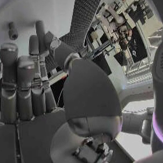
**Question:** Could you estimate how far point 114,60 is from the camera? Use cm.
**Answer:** Depth: 380.8 centimetres.

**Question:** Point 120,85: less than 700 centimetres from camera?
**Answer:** yes

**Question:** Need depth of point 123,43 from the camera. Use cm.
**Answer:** It's about 246.6 centimetres away.

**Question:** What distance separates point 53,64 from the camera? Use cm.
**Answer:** Maybe 46.1 centimetres.

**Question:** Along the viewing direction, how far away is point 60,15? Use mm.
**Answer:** Roughly 143 millimetres from the viewpoint.

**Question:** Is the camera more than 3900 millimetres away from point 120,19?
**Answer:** no

